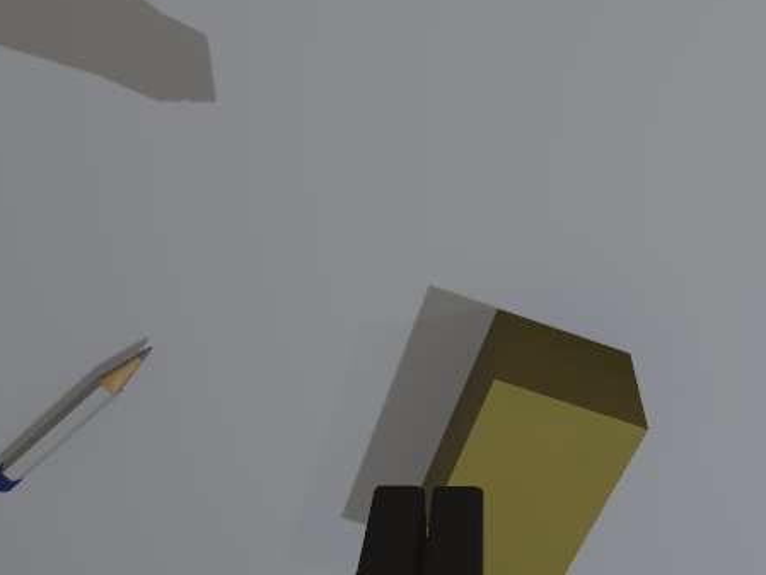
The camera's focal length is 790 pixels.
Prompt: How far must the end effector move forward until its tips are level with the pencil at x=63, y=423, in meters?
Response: approx. 0.137 m

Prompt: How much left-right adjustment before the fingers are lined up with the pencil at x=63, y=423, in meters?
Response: 0.145 m left

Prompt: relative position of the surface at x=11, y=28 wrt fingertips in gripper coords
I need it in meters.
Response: 0.132 m left, 0.052 m up, 0.144 m forward

